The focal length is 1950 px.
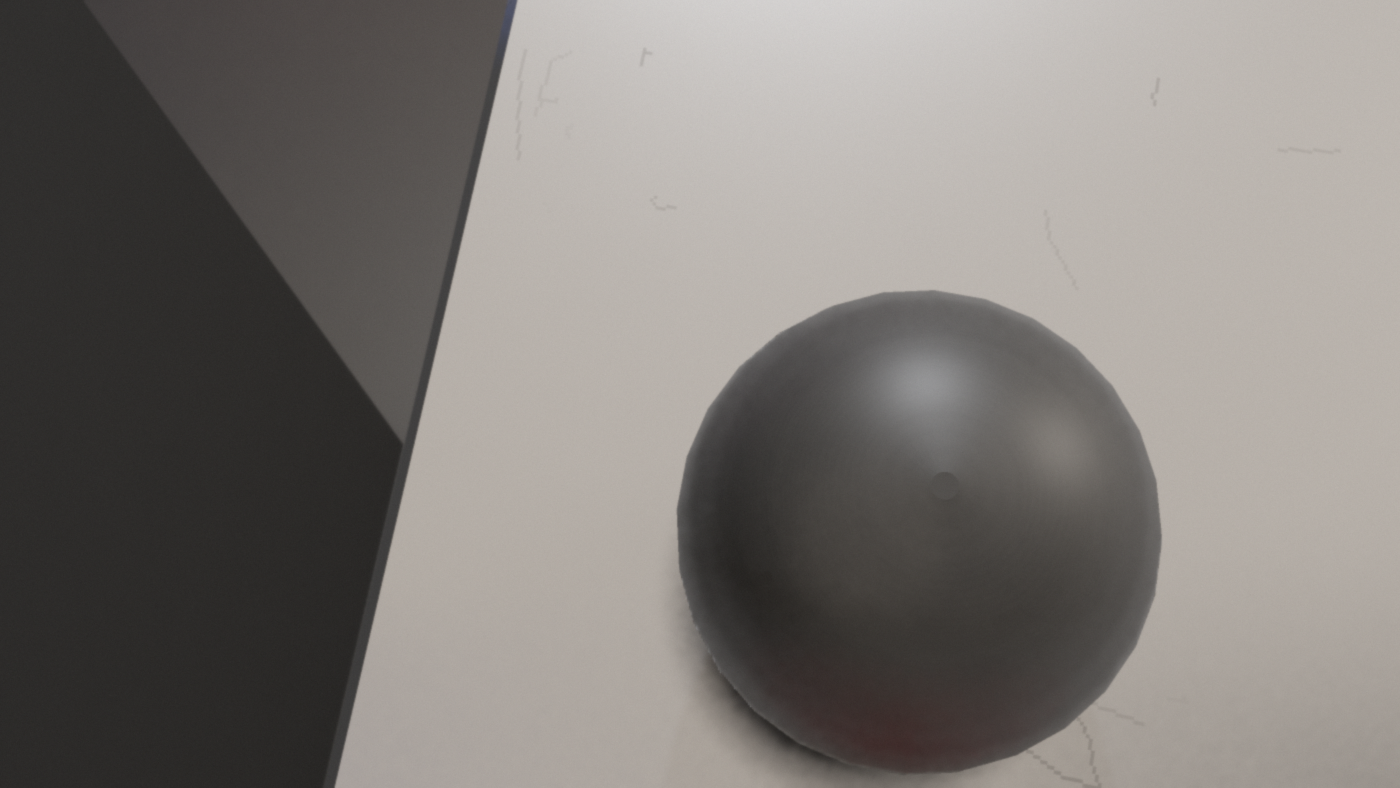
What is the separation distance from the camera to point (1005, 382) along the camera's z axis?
0.804 ft

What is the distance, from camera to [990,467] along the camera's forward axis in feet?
0.784

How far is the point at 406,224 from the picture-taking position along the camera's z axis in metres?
1.300

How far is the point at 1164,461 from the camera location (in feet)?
1.006

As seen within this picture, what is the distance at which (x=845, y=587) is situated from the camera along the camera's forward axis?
24.0 cm

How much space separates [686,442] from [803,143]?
0.054 m

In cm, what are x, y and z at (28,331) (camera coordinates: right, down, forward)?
(-21.3, -2.0, 61.7)

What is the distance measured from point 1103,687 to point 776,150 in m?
0.108

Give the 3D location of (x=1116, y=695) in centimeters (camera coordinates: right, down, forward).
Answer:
(6.4, 4.6, 29.8)

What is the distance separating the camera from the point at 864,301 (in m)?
0.264

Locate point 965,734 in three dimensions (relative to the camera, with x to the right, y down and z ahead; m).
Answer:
(0.034, 0.043, 0.248)

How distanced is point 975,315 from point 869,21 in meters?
0.086

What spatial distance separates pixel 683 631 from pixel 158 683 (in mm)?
580

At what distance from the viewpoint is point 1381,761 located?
0.296 metres

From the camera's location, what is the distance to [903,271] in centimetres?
31.4

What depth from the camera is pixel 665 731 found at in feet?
0.975

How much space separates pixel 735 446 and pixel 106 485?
20.29 inches

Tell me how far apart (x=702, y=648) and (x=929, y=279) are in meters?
0.070
